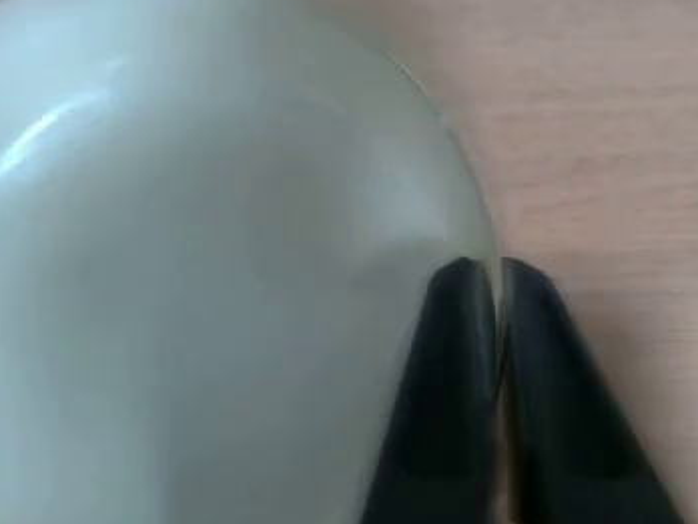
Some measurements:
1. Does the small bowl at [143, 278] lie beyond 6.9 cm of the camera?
Yes.
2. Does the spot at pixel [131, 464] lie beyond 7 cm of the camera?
Yes.
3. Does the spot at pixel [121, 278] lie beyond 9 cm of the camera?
Yes.
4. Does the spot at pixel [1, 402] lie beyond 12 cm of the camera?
Yes.
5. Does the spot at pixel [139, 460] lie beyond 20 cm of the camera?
No.
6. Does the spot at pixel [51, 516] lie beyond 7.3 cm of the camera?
Yes.
